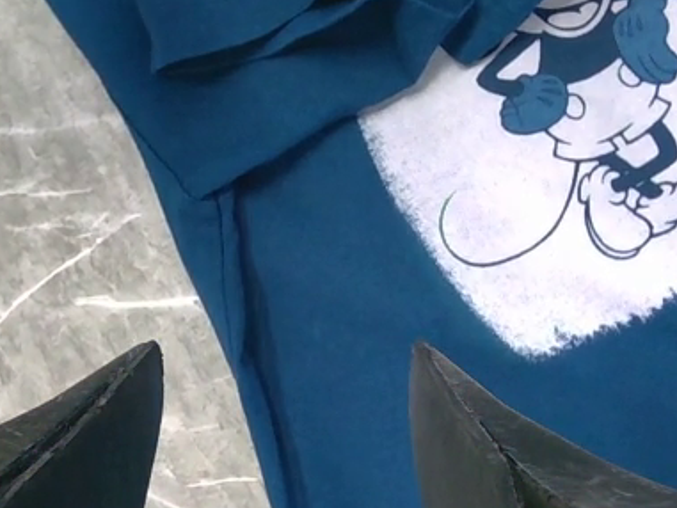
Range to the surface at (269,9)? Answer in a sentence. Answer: From the lens, the surface at (269,9) is about 27.6 cm away.
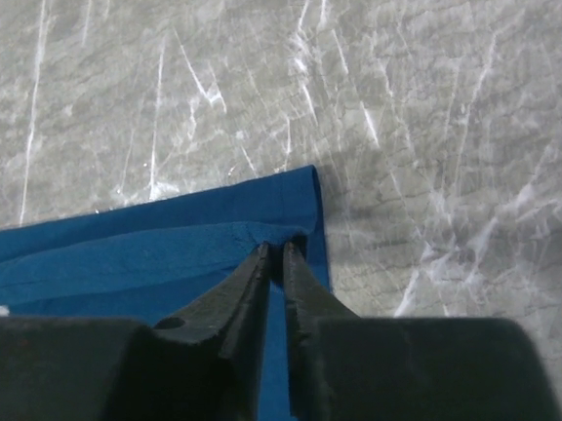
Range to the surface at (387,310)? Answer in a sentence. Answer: From the lens, the surface at (387,310) is about 20.6 cm away.
